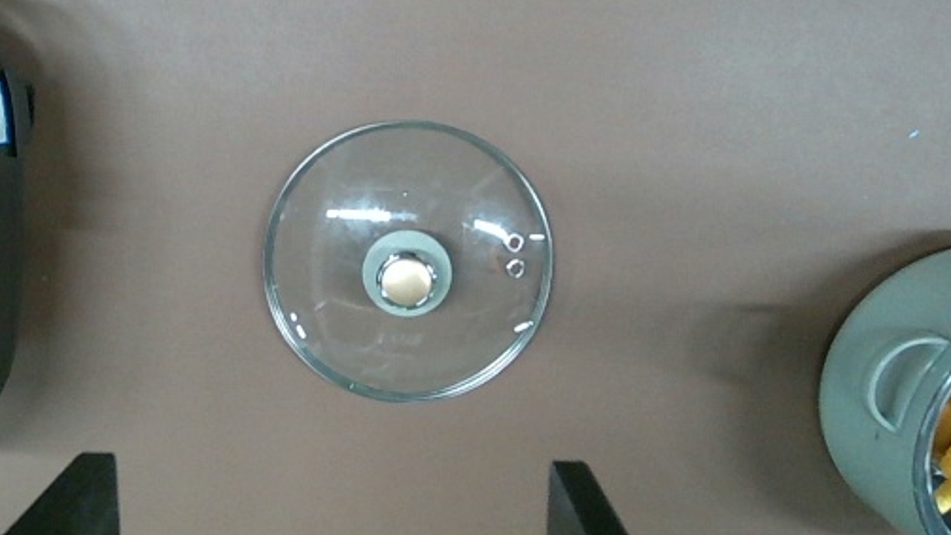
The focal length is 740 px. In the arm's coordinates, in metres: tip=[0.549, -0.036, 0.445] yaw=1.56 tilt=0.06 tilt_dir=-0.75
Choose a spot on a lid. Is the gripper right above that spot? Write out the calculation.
Lid: pixel (407, 258)
Going straight down, the gripper lands at: (392, 225)
Gap right in the image: about 0.013 m
Gap up in the image: about -0.019 m
Image right, in the arm's axes = (cos(yaw), sin(yaw)) = (cos(1.56), sin(1.56)) = (0.011, 1.000)
Image up, in the arm's axes = (-sin(yaw), cos(yaw)) = (-1.000, 0.011)
Move = gap right * image right + gap up * image up = 0.013 * (0.011, 1.000) + (-0.019) * (-1.000, 0.011) = (0.019, 0.013) m
New position = tip + move = (0.549, -0.036) + (0.019, 0.013) = (0.568, -0.023) m
Length of the move = sqrt(0.019^2 + 0.013^2) = 0.023 m
Lined up (within 0.02 m)? 0.023 >= 0.02, so no
